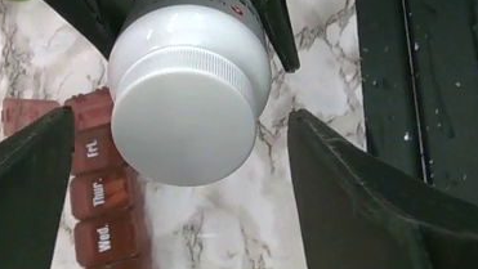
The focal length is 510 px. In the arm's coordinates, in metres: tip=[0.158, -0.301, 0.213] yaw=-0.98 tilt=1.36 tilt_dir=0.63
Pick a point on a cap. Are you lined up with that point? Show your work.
Cap: pixel (186, 112)
Going straight down, the gripper lands at: (180, 123)
Offset right in the picture ~ 0.006 m
Offset up in the picture ~ -0.004 m
Picture right, in the arm's axes = (cos(yaw), sin(yaw)) = (cos(-0.98), sin(-0.98)) = (0.557, -0.830)
Picture up, in the arm's axes = (-sin(yaw), cos(yaw)) = (0.830, 0.557)
Move = offset right * picture right + offset up * picture up = 0.006 * (0.557, -0.830) + (-0.004) * (0.830, 0.557) = (0.000, -0.007) m
New position = tip + move = (0.158, -0.301) + (0.000, -0.007) = (0.158, -0.308) m
Distance to move = sqrt(0.000**2 + (-0.007)**2) = 0.007 m
Lined up (within 0.02 m)? 0.007 < 0.02, so yes
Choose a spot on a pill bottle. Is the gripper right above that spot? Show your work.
Pill bottle: pixel (188, 74)
Going straight down, the gripper lands at: (180, 123)
Offset right in the picture ~ 0.008 m
Offset up in the picture ~ 0.003 m
Picture right, in the arm's axes = (cos(yaw), sin(yaw)) = (cos(-0.98), sin(-0.98)) = (0.557, -0.830)
Picture up, in the arm's axes = (-sin(yaw), cos(yaw)) = (0.830, 0.557)
Move = offset right * picture right + offset up * picture up = 0.008 * (0.557, -0.830) + 0.003 * (0.830, 0.557) = (0.007, -0.005) m
New position = tip + move = (0.158, -0.301) + (0.007, -0.005) = (0.165, -0.306) m
Distance to move = sqrt(0.007**2 + (-0.005)**2) = 0.009 m
Lined up (within 0.02 m)? 0.009 < 0.02, so yes
